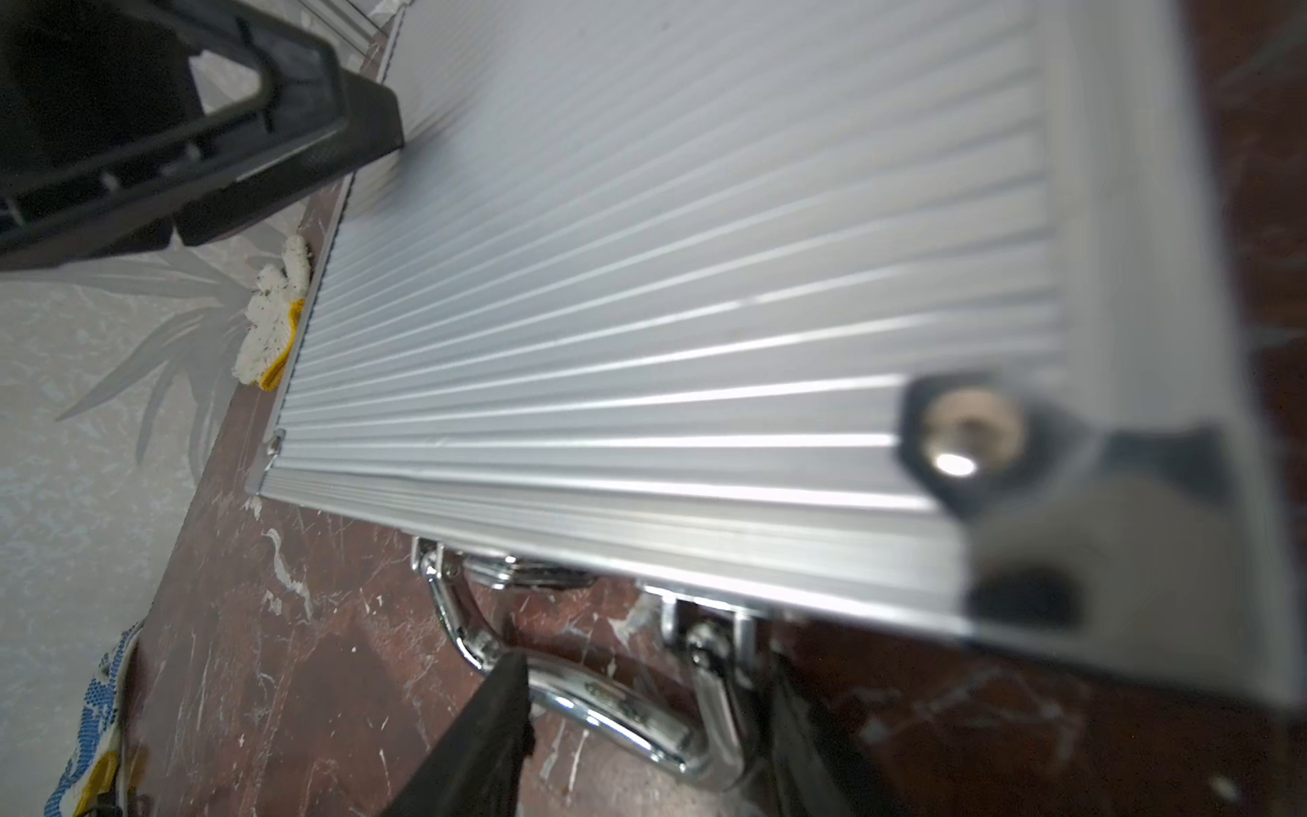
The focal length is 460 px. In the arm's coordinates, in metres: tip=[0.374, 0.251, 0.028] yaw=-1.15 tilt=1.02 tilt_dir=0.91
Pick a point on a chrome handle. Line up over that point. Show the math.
Chrome handle: pixel (696, 753)
Spot straight below the gripper: (691, 664)
Gap right in the image ≈ 0.005 m
Gap up in the image ≈ -0.014 m
Image right, in the arm's axes = (cos(yaw), sin(yaw)) = (cos(-1.15), sin(-1.15)) = (0.408, -0.913)
Image up, in the arm's axes = (-sin(yaw), cos(yaw)) = (0.913, 0.408)
Move = gap right · image right + gap up · image up = 0.005 · (0.408, -0.913) + (-0.014) · (0.913, 0.408) = (-0.011, -0.010) m
Target = tip + move = (0.374, 0.251) + (-0.011, -0.010) = (0.363, 0.241) m
Distance to move = √((-0.011)² + (-0.010)²) = 0.015 m
Lined up to begin with (within 0.02 m)? 0.015 < 0.02, so yes
